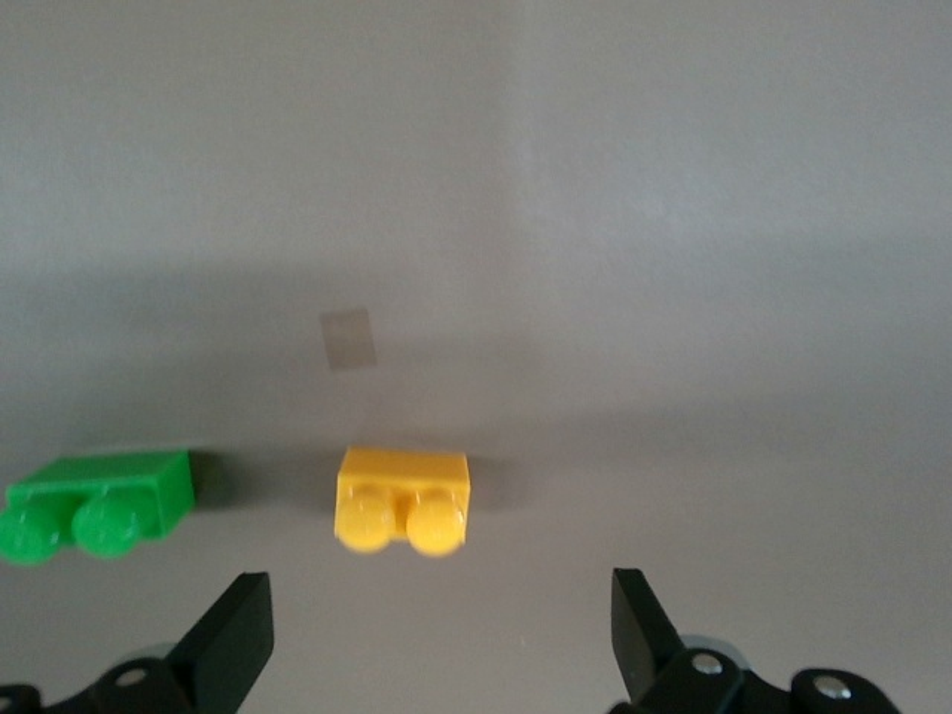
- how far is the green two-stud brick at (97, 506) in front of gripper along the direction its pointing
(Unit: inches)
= 3.2
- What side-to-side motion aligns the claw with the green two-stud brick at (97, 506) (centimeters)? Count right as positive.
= -15.5
